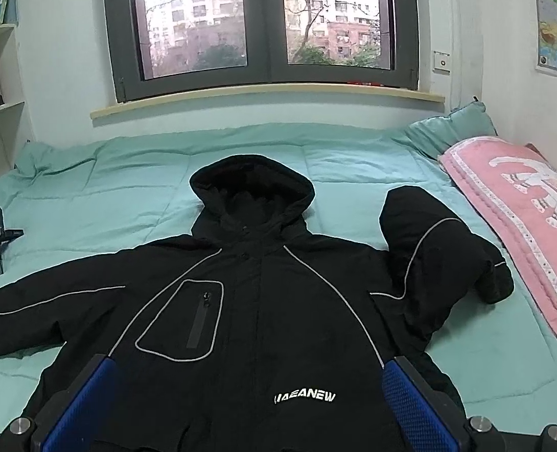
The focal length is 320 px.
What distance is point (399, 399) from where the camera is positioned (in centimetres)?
9.1

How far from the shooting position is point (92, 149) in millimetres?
1011

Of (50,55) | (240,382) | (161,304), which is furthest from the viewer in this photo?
(50,55)

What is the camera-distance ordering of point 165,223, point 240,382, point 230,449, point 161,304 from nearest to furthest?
point 230,449 → point 240,382 → point 161,304 → point 165,223

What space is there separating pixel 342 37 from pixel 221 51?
0.459 metres

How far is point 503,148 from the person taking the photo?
735mm

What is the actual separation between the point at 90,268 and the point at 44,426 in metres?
0.525

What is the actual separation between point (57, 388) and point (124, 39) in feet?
3.963

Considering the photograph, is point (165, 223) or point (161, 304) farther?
point (165, 223)

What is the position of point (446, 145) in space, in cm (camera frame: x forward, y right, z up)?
(89.8, 54.4, 27.7)

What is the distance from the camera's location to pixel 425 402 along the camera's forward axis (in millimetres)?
77

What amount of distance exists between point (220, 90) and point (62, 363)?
95.0 centimetres

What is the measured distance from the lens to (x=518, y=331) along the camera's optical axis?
14.75 inches

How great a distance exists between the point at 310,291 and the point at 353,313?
0.075m

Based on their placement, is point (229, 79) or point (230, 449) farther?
point (229, 79)

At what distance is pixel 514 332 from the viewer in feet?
1.226

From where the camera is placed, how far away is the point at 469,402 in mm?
295

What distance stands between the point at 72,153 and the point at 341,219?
101.0 centimetres

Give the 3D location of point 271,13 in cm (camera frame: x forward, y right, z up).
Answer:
(97.3, -0.8, 79.7)

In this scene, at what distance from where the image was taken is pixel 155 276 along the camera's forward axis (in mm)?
488

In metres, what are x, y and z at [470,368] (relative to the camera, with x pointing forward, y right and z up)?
(0.337, 0.267, -0.180)

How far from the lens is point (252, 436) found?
255mm

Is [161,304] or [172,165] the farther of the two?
[172,165]
